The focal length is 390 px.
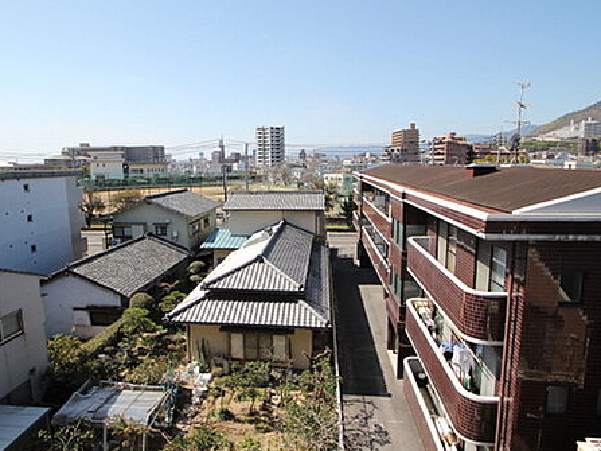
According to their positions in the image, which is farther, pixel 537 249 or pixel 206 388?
pixel 206 388

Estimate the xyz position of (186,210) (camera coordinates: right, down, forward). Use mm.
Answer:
(-8273, -1058, 27334)

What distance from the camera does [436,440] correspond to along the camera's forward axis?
1005 cm

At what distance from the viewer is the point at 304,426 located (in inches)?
398

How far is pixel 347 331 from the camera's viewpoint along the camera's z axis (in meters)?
18.8

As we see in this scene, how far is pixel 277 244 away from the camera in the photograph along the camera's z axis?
19.8 m

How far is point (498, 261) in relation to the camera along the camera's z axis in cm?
819

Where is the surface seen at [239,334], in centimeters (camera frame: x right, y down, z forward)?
(-224, 398, 1403)

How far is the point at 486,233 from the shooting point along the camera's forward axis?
23.3 feet

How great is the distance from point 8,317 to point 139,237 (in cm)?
1448

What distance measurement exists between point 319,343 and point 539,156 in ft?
146

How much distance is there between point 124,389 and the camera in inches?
463

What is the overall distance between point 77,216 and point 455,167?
2779 centimetres

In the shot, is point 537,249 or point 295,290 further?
point 295,290

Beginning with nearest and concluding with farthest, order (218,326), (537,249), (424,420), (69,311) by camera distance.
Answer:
(537,249)
(424,420)
(218,326)
(69,311)

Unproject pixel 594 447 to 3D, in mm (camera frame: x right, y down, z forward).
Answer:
(4812, 3642, 6659)

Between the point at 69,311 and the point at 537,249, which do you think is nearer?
the point at 537,249

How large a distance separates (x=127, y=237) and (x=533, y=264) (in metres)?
25.8

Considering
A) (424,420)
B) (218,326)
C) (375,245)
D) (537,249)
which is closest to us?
(537,249)

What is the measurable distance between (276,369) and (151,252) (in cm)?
1249

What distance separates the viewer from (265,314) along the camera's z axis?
13866 mm

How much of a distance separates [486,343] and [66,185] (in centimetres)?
3097

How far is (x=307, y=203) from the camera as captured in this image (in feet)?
86.1
